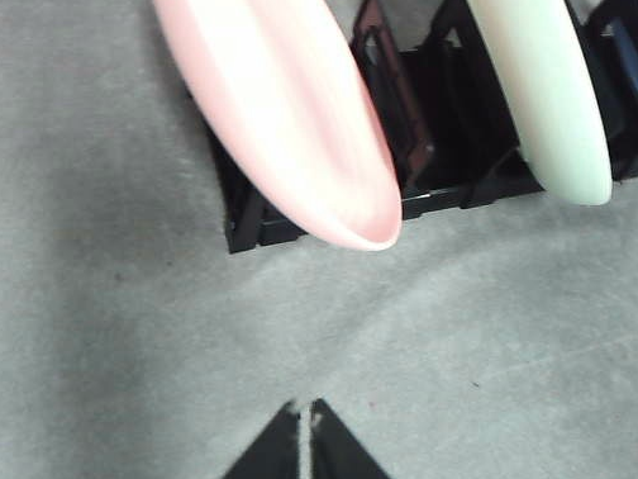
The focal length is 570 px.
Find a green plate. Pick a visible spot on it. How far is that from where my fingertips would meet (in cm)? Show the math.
Where the fingertips would meet: at (310, 418), depth ≈ 12.3 cm
Green plate: at (537, 79), depth ≈ 25.1 cm
Forward = object depth - fingertip depth = 25.1 - 12.3 = 12.8 cm
Right of the fingertips ≈ 9.9 cm
Down from the fingertips ≈ -11.7 cm
Total distance = √(forward² + right² + down²) = √(12.8² + 9.9² + (-11.7)²) = 20.0 cm
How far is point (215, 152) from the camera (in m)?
0.346
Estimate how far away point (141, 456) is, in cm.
28.9
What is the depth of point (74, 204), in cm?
32.4
